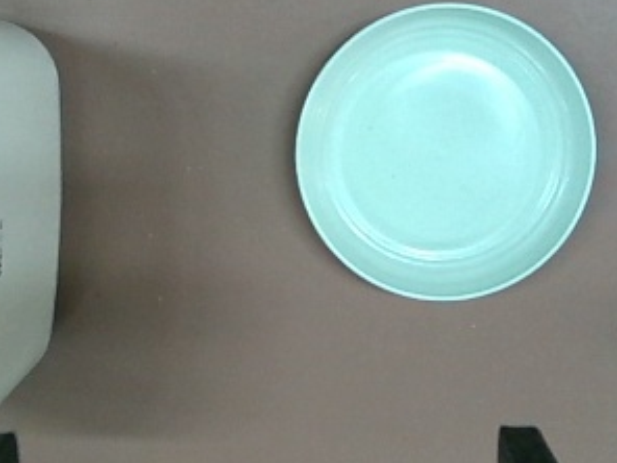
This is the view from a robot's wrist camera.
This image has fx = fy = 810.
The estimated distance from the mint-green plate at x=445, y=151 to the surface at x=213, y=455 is 0.28 metres.
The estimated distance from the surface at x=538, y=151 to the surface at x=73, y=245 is 0.33 metres.
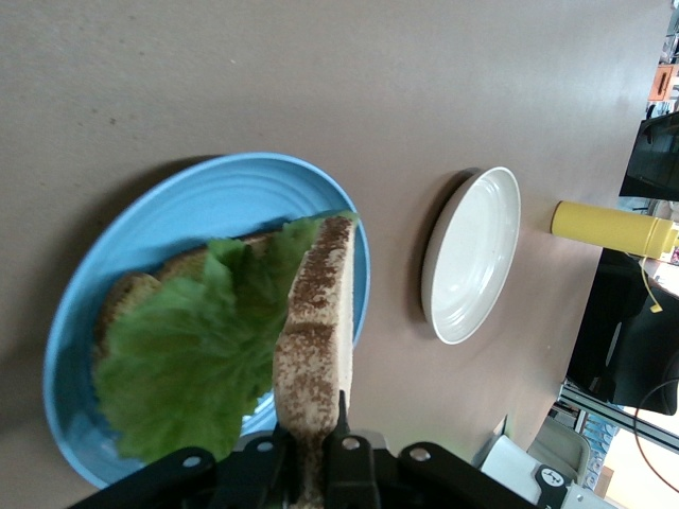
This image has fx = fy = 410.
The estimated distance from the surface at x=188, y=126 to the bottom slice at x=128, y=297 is 0.09 metres.
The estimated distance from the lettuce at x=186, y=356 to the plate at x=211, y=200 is 0.08 metres.
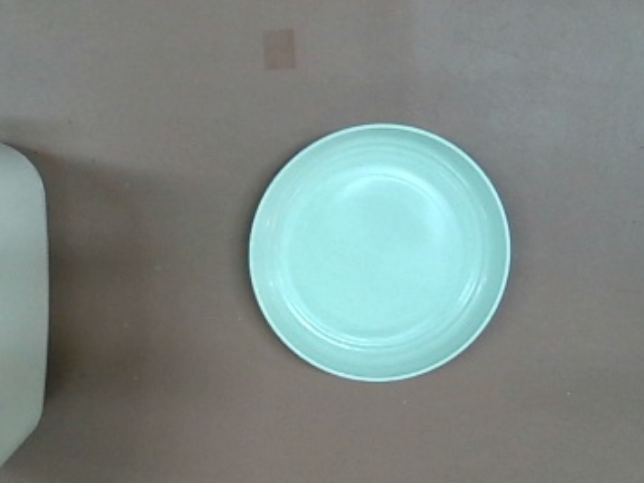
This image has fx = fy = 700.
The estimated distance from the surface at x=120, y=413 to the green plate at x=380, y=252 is 0.25 metres.
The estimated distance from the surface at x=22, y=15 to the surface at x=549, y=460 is 0.56 metres.
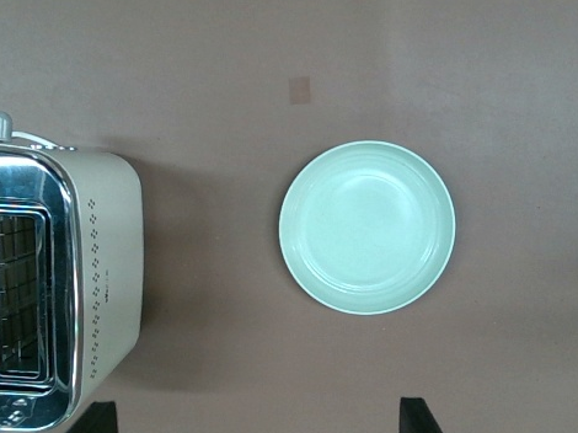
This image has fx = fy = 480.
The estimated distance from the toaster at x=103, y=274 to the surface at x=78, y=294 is 0.04 metres.
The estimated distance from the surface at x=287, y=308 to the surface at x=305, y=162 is 0.18 metres.
